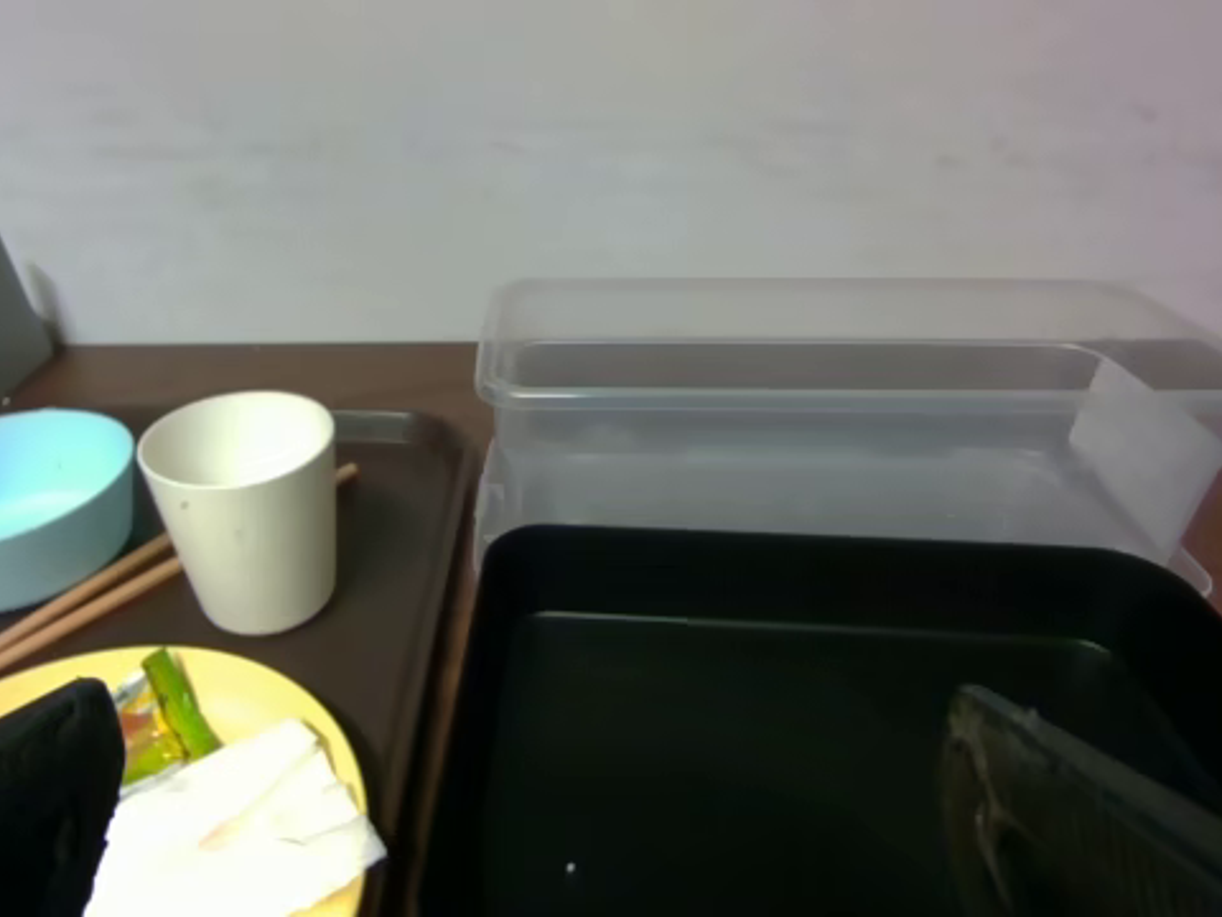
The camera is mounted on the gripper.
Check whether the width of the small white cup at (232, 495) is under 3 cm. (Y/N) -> N
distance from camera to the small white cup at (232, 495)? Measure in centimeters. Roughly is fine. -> About 30 cm from the camera.
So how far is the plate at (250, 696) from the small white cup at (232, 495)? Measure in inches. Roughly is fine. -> My estimate is 3 in.
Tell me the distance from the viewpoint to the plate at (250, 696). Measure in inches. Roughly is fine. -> Depth: 12 in.
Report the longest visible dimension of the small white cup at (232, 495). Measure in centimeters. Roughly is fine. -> It's 10 cm long.
